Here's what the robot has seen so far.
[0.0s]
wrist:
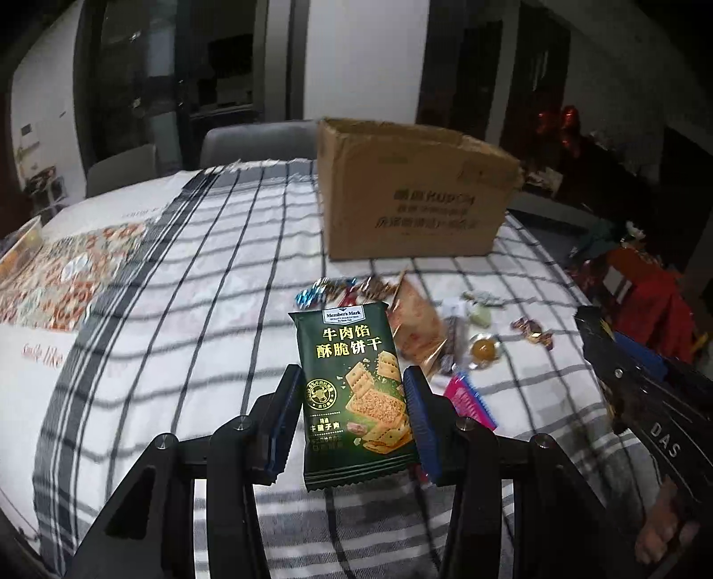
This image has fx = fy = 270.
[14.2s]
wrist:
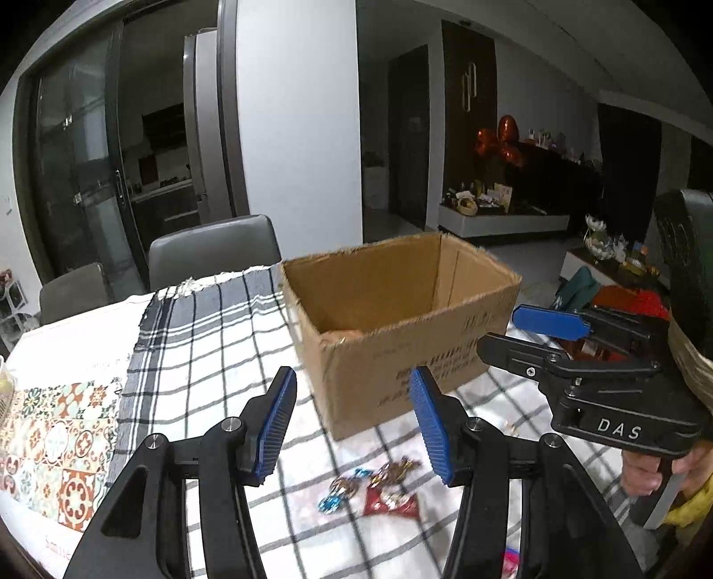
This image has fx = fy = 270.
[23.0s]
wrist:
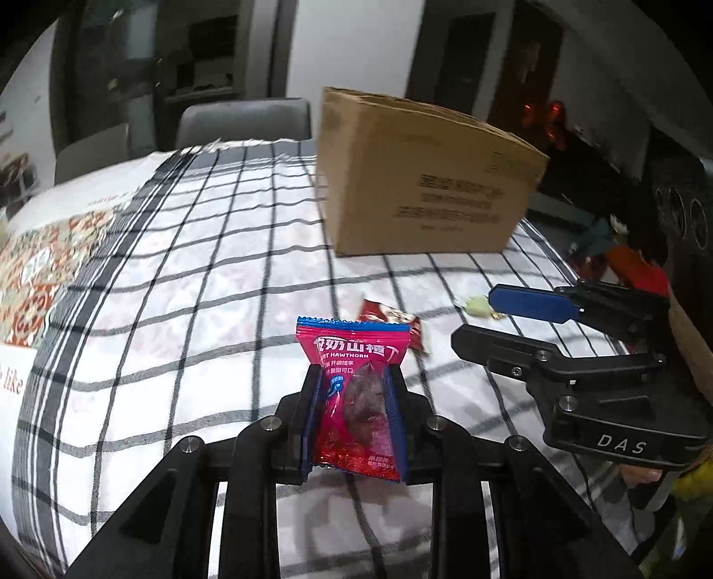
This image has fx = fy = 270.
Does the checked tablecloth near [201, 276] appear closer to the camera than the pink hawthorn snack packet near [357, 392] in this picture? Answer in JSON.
{"estimate": false}
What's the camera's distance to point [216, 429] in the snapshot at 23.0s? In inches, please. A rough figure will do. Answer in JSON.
{"estimate_in": 6}
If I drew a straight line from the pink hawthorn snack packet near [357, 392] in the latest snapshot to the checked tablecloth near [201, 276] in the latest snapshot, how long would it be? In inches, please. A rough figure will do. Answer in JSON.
{"estimate_in": 8}
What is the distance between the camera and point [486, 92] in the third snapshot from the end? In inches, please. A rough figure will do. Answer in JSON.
{"estimate_in": 76}
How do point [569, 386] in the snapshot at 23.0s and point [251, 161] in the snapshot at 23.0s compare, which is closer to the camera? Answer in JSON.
{"estimate": "point [569, 386] in the snapshot at 23.0s"}
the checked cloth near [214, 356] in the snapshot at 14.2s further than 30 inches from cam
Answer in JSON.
{"estimate": false}
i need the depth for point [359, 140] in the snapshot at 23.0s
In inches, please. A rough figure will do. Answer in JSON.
{"estimate_in": 7}
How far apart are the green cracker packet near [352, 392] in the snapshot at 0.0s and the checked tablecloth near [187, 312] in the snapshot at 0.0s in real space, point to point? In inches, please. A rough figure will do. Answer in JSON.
{"estimate_in": 9}
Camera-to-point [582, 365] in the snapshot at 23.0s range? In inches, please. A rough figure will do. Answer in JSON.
{"estimate_in": 3}
